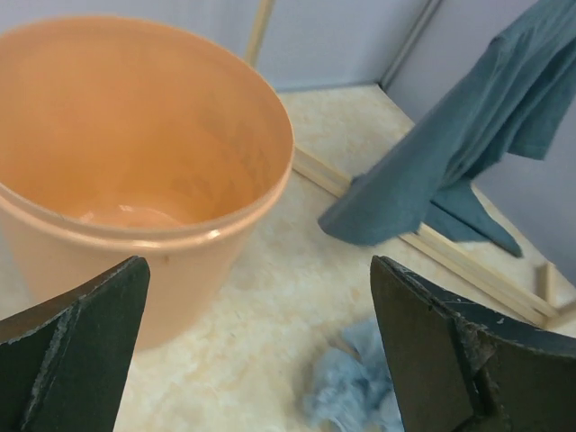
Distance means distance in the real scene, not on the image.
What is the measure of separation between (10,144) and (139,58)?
0.140 meters

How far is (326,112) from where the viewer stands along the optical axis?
0.812 metres

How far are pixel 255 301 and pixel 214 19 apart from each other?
1.524 feet

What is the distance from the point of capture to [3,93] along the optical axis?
27.9 cm

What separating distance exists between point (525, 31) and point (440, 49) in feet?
2.134

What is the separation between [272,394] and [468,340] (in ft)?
1.258

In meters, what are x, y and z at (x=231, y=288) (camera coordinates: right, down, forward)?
(-0.071, 0.091, 0.485)

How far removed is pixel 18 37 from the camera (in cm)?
27.6

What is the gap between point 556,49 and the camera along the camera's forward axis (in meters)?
0.398

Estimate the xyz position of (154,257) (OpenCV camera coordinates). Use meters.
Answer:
(-0.080, 0.025, 0.226)

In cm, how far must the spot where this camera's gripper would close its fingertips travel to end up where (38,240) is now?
15.6

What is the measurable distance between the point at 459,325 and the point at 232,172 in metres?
0.338

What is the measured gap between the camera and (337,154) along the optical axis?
73.5 cm

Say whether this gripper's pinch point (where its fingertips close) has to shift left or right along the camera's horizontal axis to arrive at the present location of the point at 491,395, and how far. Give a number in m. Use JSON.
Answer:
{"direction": "right", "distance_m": 0.050}

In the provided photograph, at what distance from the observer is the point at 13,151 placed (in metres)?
0.305

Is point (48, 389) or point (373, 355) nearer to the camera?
point (48, 389)

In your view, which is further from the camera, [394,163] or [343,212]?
[343,212]

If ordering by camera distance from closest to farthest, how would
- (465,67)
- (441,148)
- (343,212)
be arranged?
(441,148), (343,212), (465,67)

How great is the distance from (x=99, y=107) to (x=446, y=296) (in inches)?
15.06

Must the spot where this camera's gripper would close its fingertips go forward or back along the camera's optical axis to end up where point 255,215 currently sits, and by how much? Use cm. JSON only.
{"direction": "forward", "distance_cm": 10.5}

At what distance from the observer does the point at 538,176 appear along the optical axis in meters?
0.796

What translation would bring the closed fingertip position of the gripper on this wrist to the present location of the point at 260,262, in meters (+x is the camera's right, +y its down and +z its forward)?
(-0.027, 0.043, 0.376)

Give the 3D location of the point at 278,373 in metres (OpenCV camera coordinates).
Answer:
(-0.011, 0.178, 0.441)

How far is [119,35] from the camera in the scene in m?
0.338

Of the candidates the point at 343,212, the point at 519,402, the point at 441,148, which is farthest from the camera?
the point at 343,212

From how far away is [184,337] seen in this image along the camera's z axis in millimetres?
426

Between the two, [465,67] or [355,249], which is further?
[465,67]
